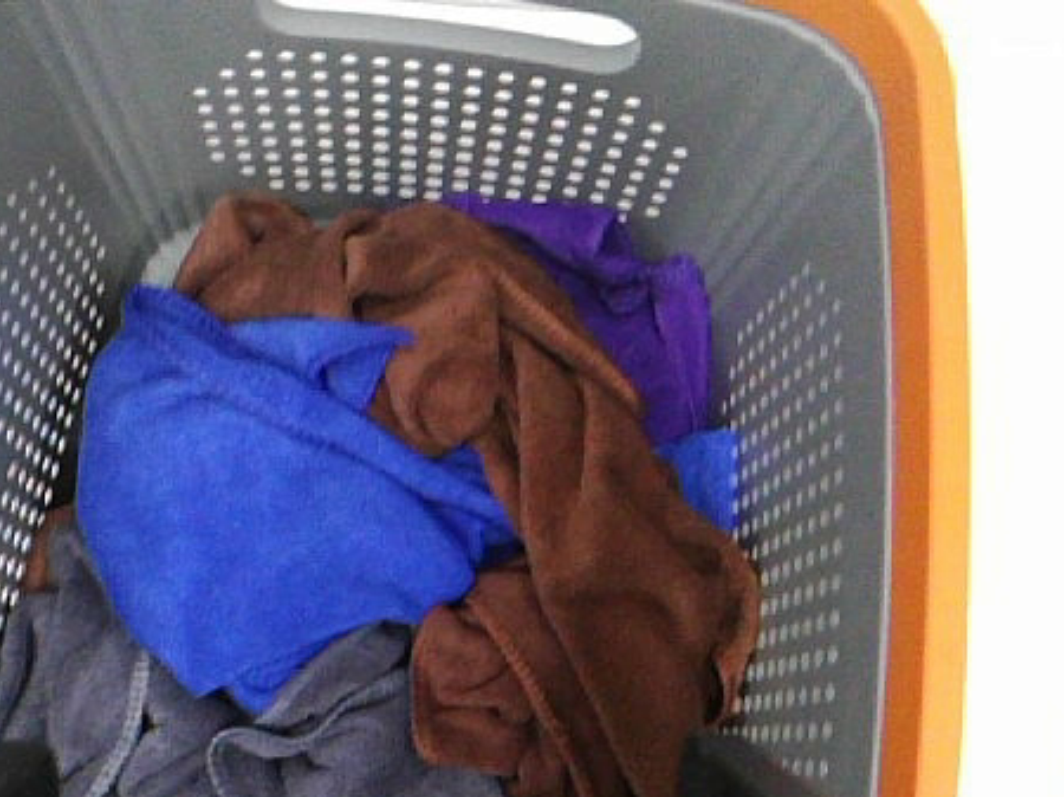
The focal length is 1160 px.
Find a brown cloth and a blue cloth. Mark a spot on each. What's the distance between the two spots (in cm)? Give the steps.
Brown cloth: pixel (568, 679), depth ≈ 37.9 cm
Blue cloth: pixel (258, 521), depth ≈ 39.7 cm
Difference across the image ≈ 11.4 cm
Depth difference = 39.7 − 37.9 = 1.8 cm
Straight-line distance = √(difference across the image² + depth difference²) = √(11.4² + 1.8²) = 11.5 cm
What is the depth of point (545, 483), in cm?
39.4
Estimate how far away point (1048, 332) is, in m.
0.488
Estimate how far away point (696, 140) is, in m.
0.390
